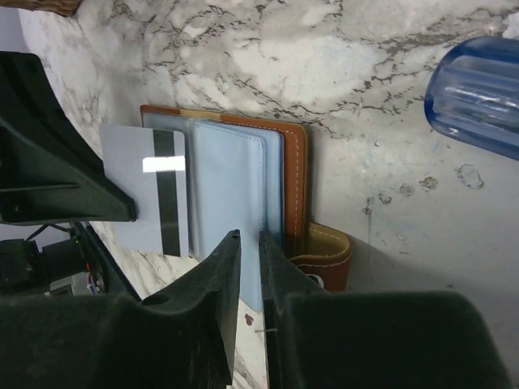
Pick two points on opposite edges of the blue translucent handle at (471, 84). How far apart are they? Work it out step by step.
True span ~ 2.4 cm
Edge pixels: (471, 40), (471, 143)
Span in the image = 143 - 40 = 103 px
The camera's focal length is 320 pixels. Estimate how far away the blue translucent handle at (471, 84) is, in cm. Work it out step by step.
Depth = focal length * true span / span in the image = 320 * 2.4 / 103 = 7.5 cm
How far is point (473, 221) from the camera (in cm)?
9.1
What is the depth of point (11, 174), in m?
0.194
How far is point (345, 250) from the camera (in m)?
0.123
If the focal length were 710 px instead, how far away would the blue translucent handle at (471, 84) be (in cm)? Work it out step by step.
Depth = focal length * true span / span in the image = 710 * 2.4 / 103 = 16.5 cm
